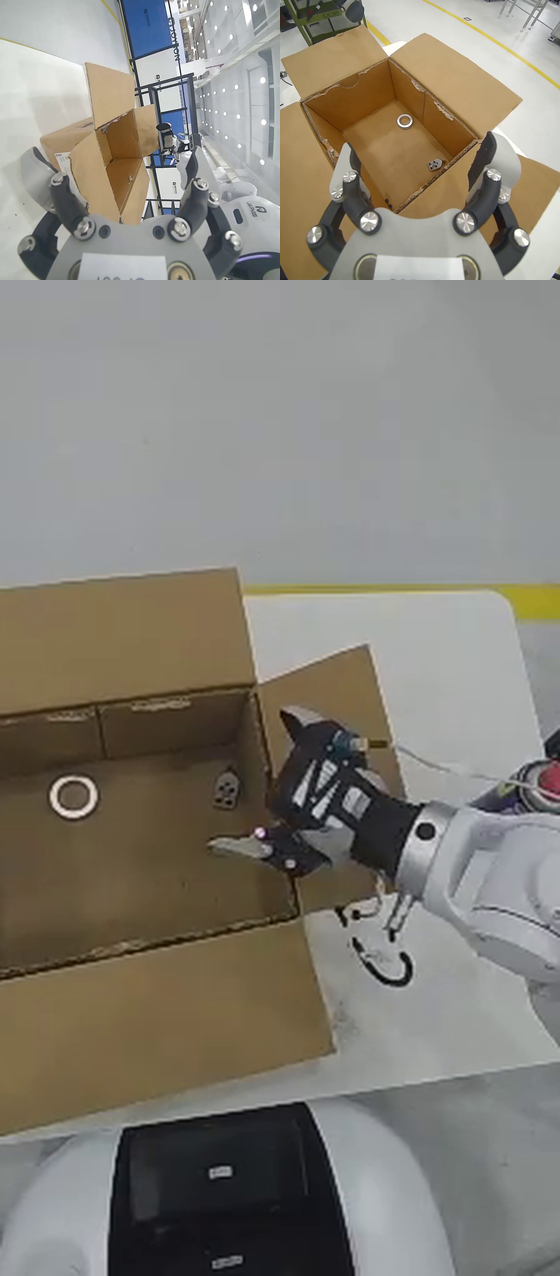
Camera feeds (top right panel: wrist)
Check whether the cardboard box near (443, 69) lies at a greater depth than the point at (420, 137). no
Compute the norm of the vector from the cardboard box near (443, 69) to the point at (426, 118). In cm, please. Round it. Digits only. 13
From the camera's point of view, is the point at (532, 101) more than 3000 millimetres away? no
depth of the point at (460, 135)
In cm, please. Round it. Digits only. 27
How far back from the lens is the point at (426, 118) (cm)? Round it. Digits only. 36
